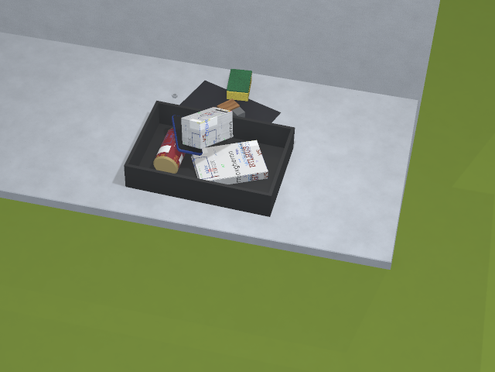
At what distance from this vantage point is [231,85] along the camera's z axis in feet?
9.596

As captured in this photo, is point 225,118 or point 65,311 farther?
point 65,311

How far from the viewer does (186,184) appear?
262.5cm

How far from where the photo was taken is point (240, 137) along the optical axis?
281.7cm

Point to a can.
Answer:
[168, 155]

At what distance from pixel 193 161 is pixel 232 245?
3.625 ft

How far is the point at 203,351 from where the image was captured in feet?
11.428

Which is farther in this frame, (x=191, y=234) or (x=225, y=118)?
(x=191, y=234)

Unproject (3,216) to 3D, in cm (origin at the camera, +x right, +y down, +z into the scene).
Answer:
(-90.0, 11.3, 388.5)

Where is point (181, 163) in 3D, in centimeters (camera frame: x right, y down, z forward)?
(-17.3, -6.0, 275.1)

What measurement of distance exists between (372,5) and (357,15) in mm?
55

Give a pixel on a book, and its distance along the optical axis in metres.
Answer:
(231, 163), 2.718 metres

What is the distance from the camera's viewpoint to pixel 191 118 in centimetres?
265.6

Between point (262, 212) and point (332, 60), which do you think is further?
point (332, 60)

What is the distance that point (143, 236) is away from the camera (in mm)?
3833

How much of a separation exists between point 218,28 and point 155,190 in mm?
744

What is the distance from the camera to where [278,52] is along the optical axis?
10.572ft

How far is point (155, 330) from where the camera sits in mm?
3538

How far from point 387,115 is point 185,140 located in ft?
1.964
